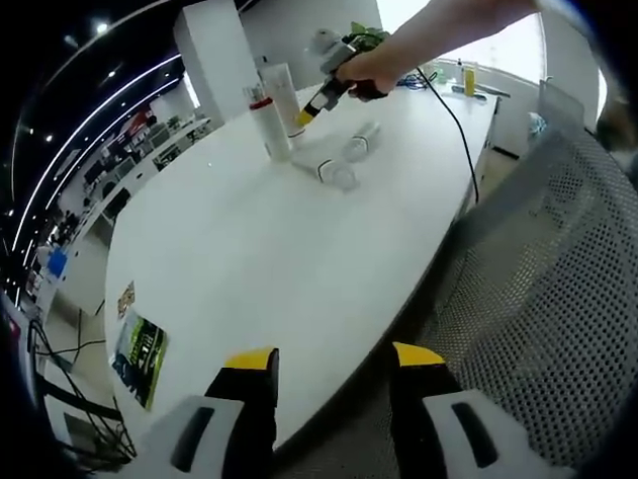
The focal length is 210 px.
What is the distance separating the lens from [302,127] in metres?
0.390

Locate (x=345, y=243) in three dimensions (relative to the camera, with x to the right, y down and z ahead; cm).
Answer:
(2.7, 0.4, 22.0)

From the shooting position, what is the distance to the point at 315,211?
0.870ft

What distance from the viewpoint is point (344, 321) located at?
16.6 cm

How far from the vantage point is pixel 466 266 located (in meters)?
0.166

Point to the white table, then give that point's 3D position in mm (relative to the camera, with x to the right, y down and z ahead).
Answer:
[250, 258], at (-80, 22, 241)

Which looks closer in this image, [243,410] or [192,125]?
[243,410]

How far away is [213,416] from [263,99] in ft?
1.329

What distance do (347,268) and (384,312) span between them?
0.056 m

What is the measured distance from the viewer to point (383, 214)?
235 mm

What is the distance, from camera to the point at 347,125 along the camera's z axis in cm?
45.4

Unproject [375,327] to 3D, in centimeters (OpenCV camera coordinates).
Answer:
(4.5, 7.0, 15.6)

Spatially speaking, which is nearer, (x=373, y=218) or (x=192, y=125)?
(x=373, y=218)

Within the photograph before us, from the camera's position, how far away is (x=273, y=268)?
0.728 ft

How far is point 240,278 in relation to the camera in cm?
22.4

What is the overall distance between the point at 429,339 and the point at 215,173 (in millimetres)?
525

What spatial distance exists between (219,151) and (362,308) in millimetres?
651
